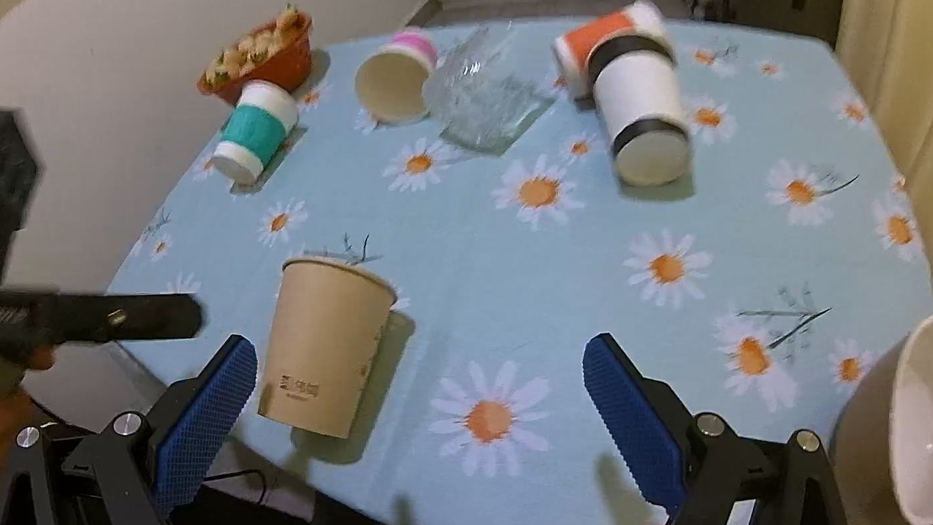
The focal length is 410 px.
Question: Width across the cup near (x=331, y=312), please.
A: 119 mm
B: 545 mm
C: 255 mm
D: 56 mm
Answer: D

